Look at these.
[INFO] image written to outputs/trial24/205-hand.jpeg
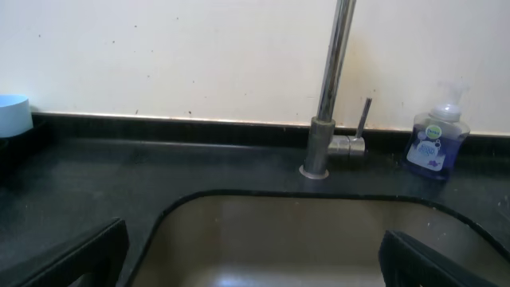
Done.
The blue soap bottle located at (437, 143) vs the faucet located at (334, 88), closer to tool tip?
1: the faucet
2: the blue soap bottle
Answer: 1
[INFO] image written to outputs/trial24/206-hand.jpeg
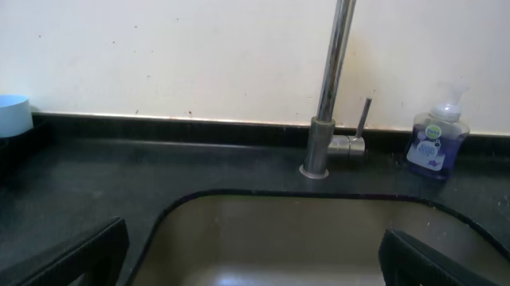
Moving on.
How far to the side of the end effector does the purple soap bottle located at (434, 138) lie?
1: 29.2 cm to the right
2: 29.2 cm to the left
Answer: 1
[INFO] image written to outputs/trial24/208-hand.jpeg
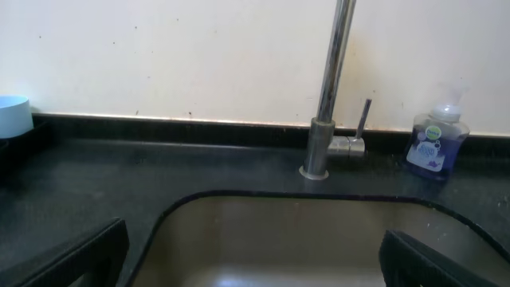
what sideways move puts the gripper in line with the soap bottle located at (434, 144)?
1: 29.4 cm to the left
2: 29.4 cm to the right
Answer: 2
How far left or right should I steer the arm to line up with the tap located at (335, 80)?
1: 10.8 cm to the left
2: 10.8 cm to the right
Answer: 2
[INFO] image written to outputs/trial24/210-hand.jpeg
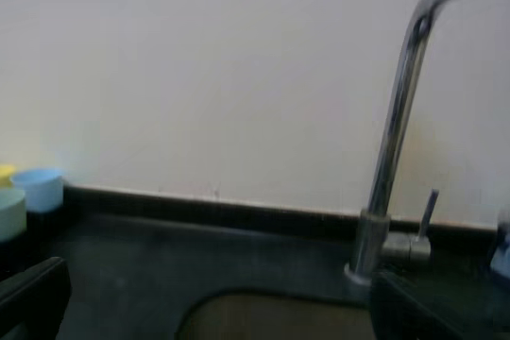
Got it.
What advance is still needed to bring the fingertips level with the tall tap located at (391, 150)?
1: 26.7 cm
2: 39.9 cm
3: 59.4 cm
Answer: 1
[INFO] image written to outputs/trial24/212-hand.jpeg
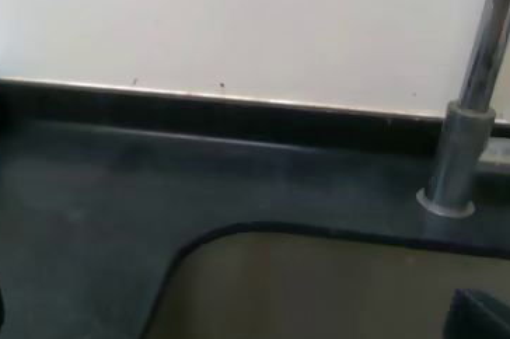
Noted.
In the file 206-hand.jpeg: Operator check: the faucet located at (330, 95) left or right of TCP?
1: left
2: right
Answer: 2
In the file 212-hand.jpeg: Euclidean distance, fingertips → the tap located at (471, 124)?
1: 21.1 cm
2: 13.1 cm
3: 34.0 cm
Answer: 3
